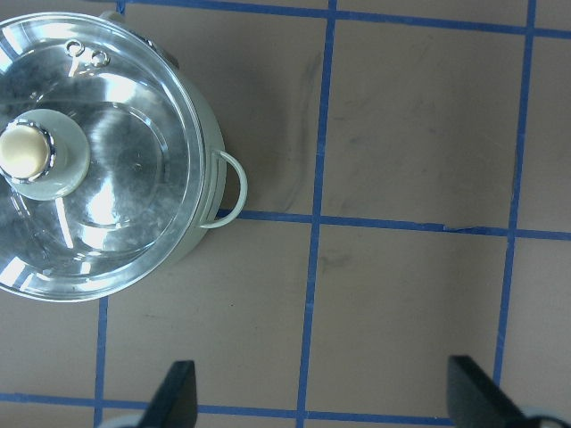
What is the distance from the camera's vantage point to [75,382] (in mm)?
491

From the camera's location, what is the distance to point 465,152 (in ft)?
1.61

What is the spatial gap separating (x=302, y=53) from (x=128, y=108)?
214 mm

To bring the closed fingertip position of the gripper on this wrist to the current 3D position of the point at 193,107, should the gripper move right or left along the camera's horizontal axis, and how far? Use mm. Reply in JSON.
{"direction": "left", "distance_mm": 92}

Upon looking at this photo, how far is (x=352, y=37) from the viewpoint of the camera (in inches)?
18.89

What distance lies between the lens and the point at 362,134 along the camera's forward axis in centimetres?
48.5

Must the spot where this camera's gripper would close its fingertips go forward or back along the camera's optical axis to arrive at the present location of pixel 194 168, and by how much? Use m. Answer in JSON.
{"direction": "forward", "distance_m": 0.193}

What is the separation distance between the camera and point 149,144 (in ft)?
1.21

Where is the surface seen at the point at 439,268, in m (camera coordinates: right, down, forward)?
(0.179, 0.069, 0.496)

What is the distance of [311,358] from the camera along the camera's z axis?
49.7 centimetres

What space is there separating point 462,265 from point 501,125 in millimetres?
173

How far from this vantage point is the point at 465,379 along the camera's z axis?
0.13 metres

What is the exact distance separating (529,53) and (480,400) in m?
0.49

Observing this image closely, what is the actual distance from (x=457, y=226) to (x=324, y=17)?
292 mm

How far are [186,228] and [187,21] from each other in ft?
0.87

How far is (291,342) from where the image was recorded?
0.49 metres

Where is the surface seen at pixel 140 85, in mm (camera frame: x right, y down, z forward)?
(-132, -111, 362)

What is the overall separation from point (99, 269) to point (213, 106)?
22.5cm

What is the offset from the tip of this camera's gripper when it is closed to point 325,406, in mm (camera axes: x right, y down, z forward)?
(31, 177, 340)

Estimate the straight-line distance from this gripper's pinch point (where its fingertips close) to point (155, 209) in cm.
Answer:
25.6

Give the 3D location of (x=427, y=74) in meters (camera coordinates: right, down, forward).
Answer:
(0.161, -0.161, 0.484)

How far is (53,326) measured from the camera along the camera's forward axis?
1.596 ft
